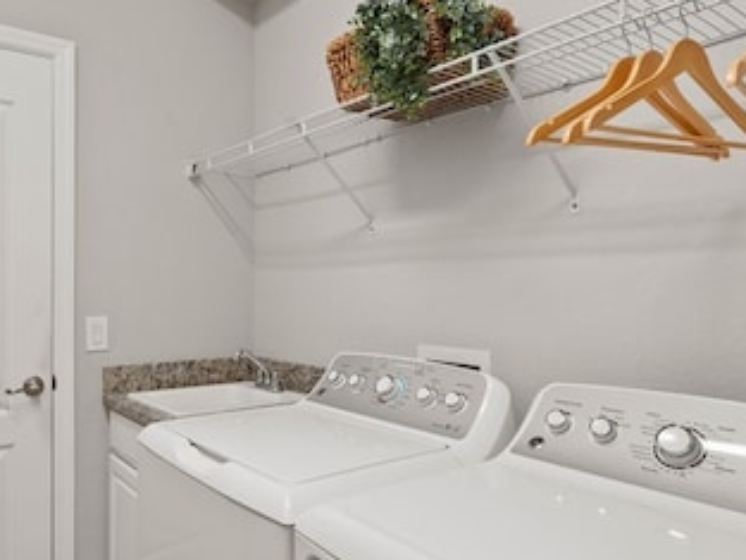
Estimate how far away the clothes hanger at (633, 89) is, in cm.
86.2
